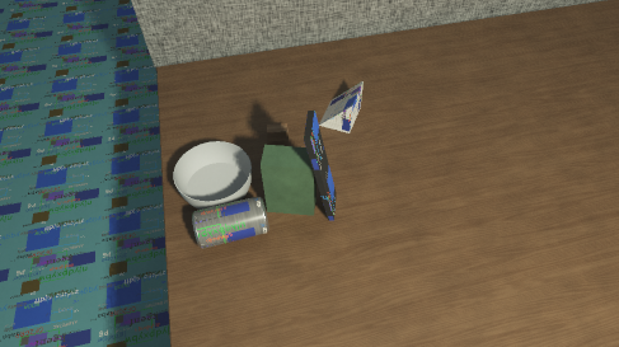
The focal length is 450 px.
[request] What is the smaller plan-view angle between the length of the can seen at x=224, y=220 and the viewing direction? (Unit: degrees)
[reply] 74°
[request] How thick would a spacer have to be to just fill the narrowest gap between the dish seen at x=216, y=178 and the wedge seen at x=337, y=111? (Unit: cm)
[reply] 19.0 cm
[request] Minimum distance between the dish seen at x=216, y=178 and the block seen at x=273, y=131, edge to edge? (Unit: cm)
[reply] 7.8 cm
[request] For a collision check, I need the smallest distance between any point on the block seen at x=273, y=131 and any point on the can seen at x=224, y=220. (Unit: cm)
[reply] 16.9 cm
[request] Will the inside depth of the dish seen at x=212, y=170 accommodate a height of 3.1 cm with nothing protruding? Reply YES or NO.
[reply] YES
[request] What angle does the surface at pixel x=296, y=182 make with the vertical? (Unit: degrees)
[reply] 0°
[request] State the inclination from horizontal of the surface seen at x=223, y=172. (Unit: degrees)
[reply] 0°
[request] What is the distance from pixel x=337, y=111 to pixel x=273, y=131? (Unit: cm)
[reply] 14.0 cm
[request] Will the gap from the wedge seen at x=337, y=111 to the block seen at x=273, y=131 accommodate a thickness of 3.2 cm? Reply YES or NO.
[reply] YES
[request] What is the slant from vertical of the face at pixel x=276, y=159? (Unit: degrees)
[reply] 88°
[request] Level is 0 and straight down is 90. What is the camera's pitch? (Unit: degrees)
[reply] 52°
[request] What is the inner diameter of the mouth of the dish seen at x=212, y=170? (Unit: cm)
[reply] 14.0 cm
